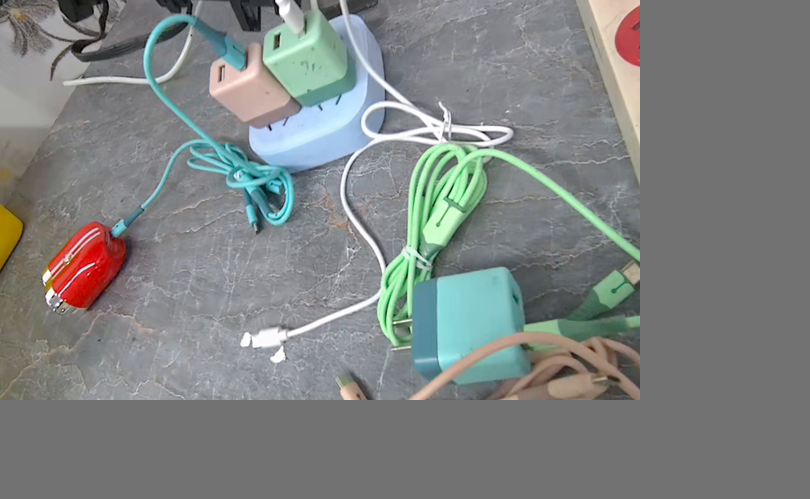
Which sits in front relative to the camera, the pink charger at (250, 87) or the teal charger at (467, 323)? the teal charger
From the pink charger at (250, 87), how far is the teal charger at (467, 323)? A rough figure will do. approx. 7 inches
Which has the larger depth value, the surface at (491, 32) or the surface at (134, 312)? the surface at (134, 312)
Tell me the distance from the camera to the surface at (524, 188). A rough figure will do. approx. 9 inches
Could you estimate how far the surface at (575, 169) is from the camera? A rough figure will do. approx. 8 inches
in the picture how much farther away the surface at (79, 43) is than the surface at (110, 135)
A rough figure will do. approx. 6 inches
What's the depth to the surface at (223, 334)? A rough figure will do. approx. 12 inches
